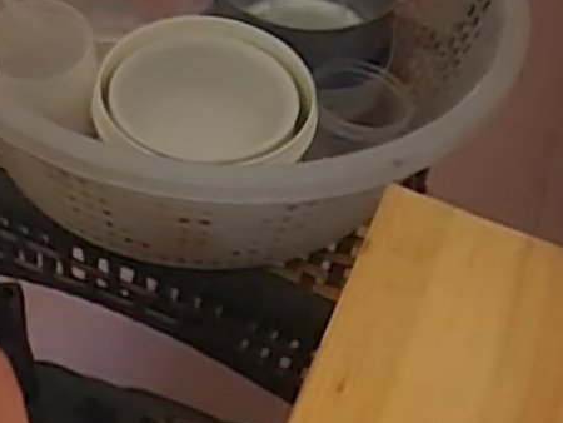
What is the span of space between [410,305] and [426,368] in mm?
24

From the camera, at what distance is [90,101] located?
0.508m

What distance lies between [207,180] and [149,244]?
0.105m

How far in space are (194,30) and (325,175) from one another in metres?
0.176

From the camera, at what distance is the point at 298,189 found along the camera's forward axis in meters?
0.442

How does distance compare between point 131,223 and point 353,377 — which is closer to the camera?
point 353,377

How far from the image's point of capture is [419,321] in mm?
339

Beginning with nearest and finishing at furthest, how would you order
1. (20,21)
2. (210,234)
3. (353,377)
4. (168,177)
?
(353,377) → (168,177) → (210,234) → (20,21)

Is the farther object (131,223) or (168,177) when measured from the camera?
(131,223)

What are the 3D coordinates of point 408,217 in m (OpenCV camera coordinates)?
(0.047, 0.002, 0.364)

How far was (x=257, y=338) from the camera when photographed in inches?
23.81

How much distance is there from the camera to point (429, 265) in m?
0.353

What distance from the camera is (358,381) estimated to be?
1.059 ft

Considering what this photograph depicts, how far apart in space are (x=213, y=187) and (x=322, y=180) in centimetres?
5.1

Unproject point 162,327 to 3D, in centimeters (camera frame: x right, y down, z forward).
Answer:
(-8.0, 7.7, 62.3)

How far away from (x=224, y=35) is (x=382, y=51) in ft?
0.327

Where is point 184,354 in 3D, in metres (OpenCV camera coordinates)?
(-0.065, 0.095, 0.631)

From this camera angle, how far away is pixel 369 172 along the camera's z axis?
1.494 ft

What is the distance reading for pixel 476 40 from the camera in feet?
1.946

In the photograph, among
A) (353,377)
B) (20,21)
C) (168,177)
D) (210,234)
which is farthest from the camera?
(20,21)

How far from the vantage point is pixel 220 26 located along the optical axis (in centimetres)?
57.4

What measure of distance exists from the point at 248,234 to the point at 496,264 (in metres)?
0.180
